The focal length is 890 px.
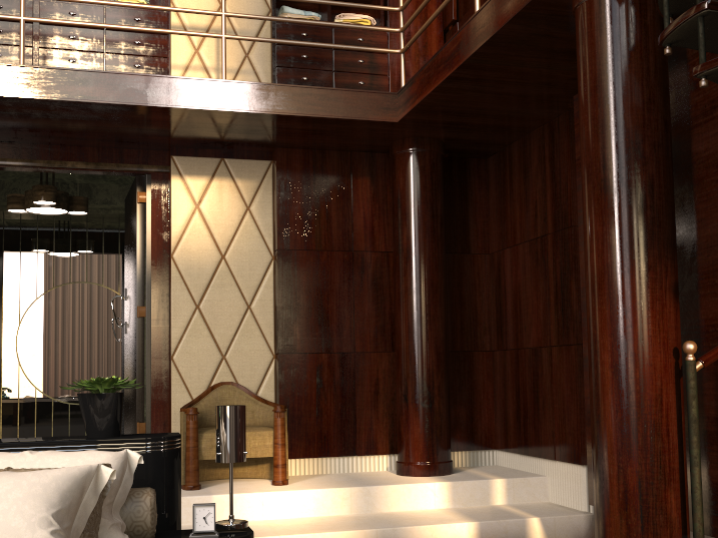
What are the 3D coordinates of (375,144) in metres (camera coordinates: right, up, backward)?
(0.10, 0.73, -5.28)

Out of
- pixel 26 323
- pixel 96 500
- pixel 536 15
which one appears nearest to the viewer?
pixel 96 500

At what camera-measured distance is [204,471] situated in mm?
4925

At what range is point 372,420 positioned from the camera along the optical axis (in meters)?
5.25

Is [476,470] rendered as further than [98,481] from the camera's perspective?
Yes

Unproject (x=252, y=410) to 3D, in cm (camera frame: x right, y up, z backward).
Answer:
(-60, -79, -497)

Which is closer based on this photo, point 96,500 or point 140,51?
point 96,500

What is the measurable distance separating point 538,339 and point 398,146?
137cm

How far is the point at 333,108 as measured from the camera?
4732 mm

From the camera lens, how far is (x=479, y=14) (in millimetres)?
3767

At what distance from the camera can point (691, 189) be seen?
312 cm

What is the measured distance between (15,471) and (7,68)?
8.55 ft

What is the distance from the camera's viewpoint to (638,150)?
2.96 metres

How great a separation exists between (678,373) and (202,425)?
2794mm

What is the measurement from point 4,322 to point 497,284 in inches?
146

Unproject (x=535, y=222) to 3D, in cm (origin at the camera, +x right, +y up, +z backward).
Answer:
(99, 26, -497)

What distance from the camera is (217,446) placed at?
281 cm

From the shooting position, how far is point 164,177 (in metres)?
5.33

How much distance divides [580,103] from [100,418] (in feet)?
6.41

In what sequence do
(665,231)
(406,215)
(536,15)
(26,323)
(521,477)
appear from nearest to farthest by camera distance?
(665,231) < (536,15) < (521,477) < (406,215) < (26,323)

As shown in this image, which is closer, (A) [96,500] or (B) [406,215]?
(A) [96,500]

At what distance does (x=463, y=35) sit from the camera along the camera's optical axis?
3938 mm

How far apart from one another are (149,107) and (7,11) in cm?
131
